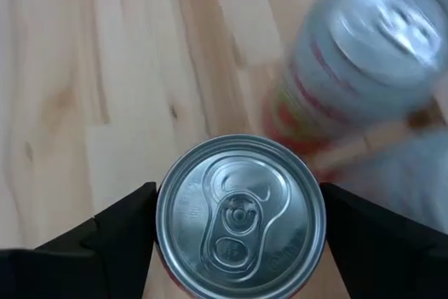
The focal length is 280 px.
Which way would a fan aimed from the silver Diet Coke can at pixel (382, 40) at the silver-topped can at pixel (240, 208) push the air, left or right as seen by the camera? Left.
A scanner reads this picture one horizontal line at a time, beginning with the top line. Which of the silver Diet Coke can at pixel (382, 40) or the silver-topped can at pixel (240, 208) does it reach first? The silver Diet Coke can.
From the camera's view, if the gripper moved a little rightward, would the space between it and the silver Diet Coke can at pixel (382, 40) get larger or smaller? Smaller.
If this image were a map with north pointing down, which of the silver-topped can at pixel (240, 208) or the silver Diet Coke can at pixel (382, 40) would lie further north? The silver-topped can.
